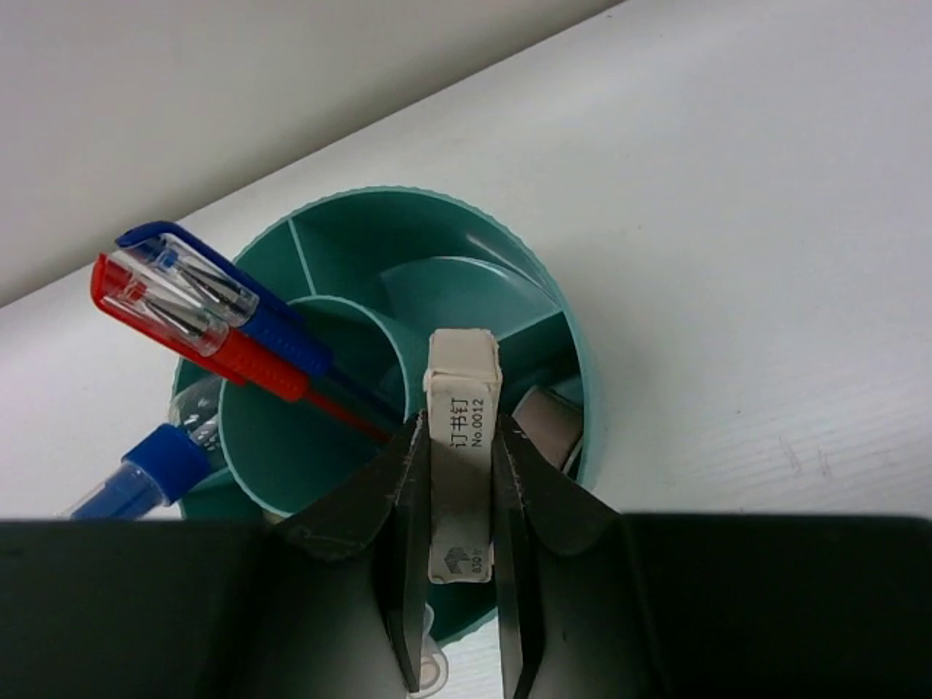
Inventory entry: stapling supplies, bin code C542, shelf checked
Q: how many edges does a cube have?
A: 12 edges
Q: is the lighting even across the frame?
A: No, the corners are darker and the gripper is mostly in shadow.
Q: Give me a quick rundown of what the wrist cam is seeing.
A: A dark two-finger gripper is holding a small whitish box above a round green desk organizer with several compartments. Red and blue capped pens stick out of the organizer, along with a clear item with a blue band. It all sits on a white surface.
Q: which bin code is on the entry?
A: C542
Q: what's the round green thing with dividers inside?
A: It's a desk organizer, or pen holder.
